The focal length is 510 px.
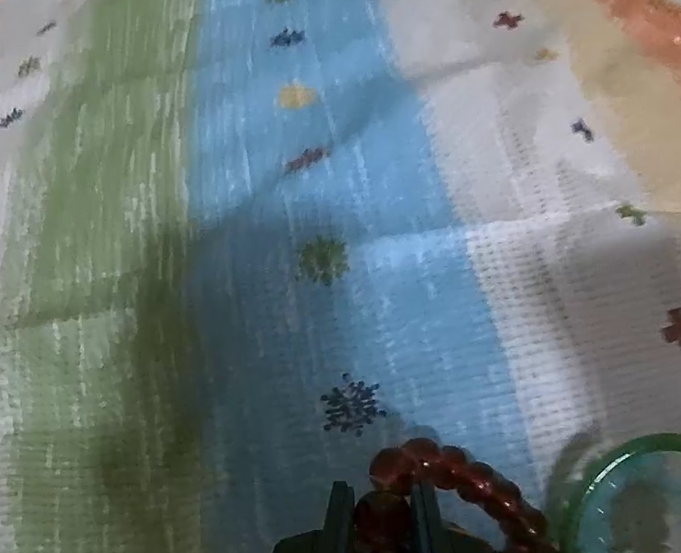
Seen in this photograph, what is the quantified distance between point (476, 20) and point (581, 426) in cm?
26.1

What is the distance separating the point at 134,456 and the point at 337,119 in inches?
7.02

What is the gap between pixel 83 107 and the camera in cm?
26.9

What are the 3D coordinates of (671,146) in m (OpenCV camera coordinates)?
(0.182, -0.083, 0.236)

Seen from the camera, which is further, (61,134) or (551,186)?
(61,134)

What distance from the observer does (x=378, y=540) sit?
0.113 meters

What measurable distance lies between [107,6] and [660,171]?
1.331 feet

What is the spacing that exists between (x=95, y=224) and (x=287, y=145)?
98mm

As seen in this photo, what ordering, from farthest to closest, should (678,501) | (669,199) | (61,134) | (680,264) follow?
(61,134) > (669,199) > (680,264) > (678,501)

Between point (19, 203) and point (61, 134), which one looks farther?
point (61, 134)

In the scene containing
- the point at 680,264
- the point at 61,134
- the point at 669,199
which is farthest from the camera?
the point at 61,134

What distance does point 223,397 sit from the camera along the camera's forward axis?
6.95 inches

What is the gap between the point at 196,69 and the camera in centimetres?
27.7

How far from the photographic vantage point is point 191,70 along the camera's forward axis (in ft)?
0.908

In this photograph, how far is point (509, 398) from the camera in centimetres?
16.9

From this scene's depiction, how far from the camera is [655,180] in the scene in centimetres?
22.0

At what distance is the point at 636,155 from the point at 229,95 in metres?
0.217

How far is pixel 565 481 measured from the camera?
153 mm

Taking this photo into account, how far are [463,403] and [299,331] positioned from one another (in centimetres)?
6.6

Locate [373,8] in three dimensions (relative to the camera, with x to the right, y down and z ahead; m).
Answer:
(0.018, -0.180, 0.303)

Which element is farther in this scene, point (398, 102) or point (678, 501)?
point (398, 102)

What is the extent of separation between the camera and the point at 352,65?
0.885 feet

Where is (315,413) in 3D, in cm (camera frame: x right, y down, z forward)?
(-0.9, 4.8, 17.3)
